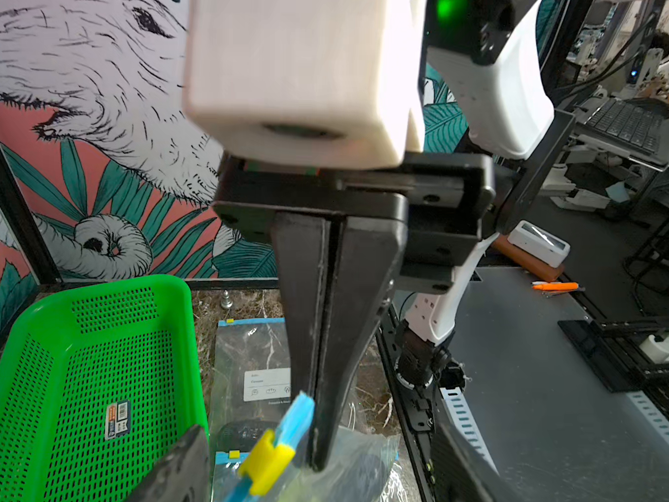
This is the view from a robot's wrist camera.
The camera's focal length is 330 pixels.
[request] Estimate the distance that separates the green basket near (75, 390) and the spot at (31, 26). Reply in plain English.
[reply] About 55.0 cm.
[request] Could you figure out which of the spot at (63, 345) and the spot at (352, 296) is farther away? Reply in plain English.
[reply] That's the spot at (63, 345).
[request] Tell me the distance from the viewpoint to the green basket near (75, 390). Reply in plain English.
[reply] Close to 53.2 cm.
